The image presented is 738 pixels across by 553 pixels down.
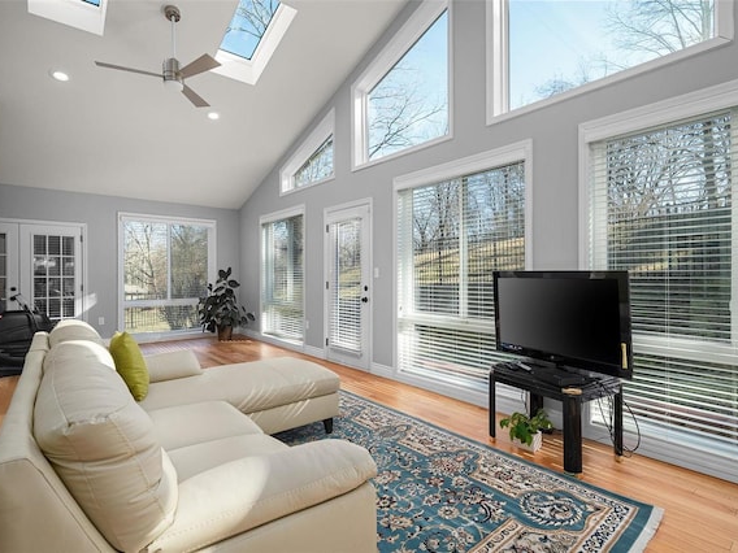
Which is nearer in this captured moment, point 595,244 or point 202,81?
point 595,244

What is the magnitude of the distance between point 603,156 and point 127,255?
7209 millimetres

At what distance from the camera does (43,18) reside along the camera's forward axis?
3855 millimetres

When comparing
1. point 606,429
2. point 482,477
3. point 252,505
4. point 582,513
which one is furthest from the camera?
point 606,429

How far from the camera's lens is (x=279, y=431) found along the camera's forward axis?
2.86 meters

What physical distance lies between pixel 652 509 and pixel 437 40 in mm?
4269

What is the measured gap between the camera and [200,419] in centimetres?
219

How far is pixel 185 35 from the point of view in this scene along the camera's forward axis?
421 cm

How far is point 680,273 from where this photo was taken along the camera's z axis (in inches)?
100

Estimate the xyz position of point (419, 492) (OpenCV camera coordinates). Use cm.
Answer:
(27, 115, 218)

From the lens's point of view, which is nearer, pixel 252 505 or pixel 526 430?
pixel 252 505

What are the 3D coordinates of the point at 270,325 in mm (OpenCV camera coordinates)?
(-1710, 851, 7203)

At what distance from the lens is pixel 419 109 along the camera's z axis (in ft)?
14.7

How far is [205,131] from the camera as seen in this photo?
5.77 m

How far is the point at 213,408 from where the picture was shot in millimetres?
2378

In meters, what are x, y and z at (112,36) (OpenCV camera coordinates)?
(-2.55, -2.39, 4.13)

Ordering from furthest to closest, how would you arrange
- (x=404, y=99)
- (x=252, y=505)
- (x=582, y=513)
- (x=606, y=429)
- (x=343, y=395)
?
(x=404, y=99) > (x=343, y=395) > (x=606, y=429) > (x=582, y=513) > (x=252, y=505)

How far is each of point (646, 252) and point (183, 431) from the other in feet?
9.75

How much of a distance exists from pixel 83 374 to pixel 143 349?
5.99m

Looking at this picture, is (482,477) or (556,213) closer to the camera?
(482,477)

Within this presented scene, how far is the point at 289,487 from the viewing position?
1245 millimetres

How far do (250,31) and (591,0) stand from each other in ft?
11.6

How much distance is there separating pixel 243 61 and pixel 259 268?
3522 millimetres
